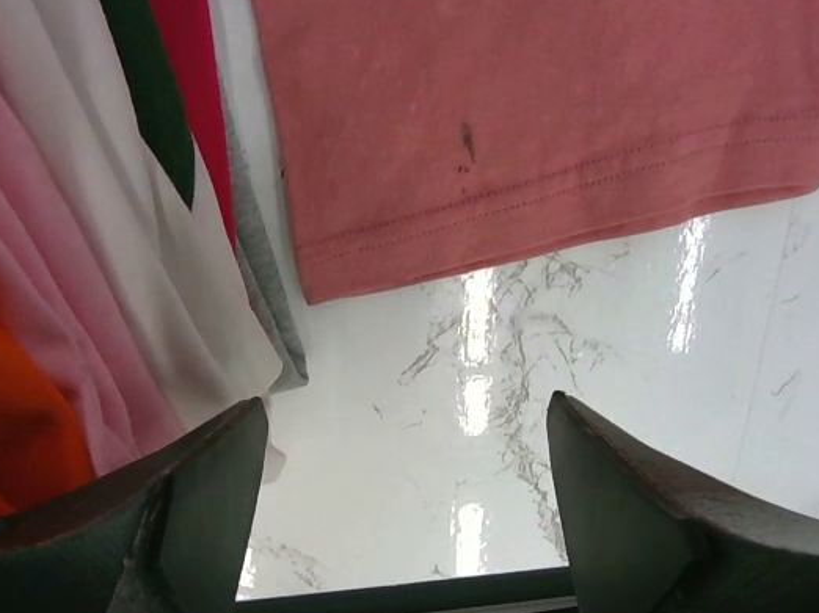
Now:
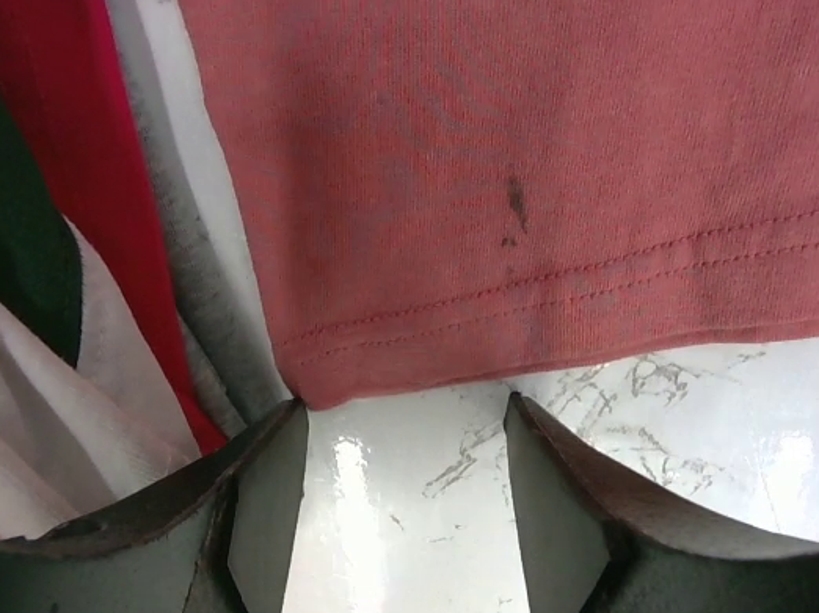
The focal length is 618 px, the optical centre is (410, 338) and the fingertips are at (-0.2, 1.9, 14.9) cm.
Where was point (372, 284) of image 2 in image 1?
[369, 201]
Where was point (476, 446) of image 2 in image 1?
[439, 336]
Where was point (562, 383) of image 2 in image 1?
[499, 279]
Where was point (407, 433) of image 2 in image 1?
[388, 325]
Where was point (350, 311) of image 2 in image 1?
[353, 222]
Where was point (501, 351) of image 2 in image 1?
[457, 252]
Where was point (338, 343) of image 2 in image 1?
[343, 248]
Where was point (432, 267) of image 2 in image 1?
[411, 188]
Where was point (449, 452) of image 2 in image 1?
[419, 342]
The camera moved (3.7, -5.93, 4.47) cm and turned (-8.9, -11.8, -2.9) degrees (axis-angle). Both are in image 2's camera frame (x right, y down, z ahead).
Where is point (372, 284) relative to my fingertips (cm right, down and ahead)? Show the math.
In image 1: (369, 201)
Lens distortion: small
With the camera's turn undone = (369, 201) rotated by (8.9, 11.8, 2.9) degrees = (508, 95)
Shift in y = 95 − 284 = -189 px
Pixels from centre = 95 − 338 = -243 px
Depth = (focal length × move down − pixels from centre × move ahead) ÷ shift = (618 × (-5.93) − (-243) × 4.47) ÷ (-189) = (-3664.74 − (-1086.21)) ÷ (-189) = -2578.53 ÷ (-189) = 13.6 cm
Right of the camera = (x − centre x) × depth ÷ focal length = (372 − 410) × 13.6 ÷ 618 = -0.8 cm
Down from the camera = (y − centre y) × depth ÷ focal length = (284 − 338) × 13.6 ÷ 618 = -1.2 cm
Offset = (right, down, depth) − fingertips = (-0.8, -1.2, 13.6) − (-0.2, 1.9, 14.9) = (-0.6, -3.1, -1.3) cm
Is that point where the fingertips would close? no
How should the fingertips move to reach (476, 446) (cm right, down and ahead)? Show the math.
In image 1: (439, 336)
Lens distortion: small
With the camera's turn undone = (439, 336) rotated by (8.9, 11.8, 2.9) degrees = (574, 242)
Shift in y = 242 − 446 = -204 px
Pixels from centre = 242 − 338 = -96 px
Depth = (focal length × move down − pixels from centre × move ahead) ÷ shift = (618 × (-5.93) − (-96) × 4.47) ÷ (-204) = (-3664.74 − (-429.12)) ÷ (-204) = -3235.62 ÷ (-204) = 15.9 cm
Right of the camera = (x − centre x) × depth ÷ focal length = (476 − 410) × 15.9 ÷ 618 = 1.7 cm
Down from the camera = (y − centre y) × depth ÷ focal length = (446 − 338) × 15.9 ÷ 618 = 2.8 cm
Offset = (right, down, depth) − fingertips = (1.7, 2.8, 15.9) − (-0.2, 1.9, 14.9) = (1.9, 0.9, 1.0) cm
Is that point where the fingertips would close? maybe
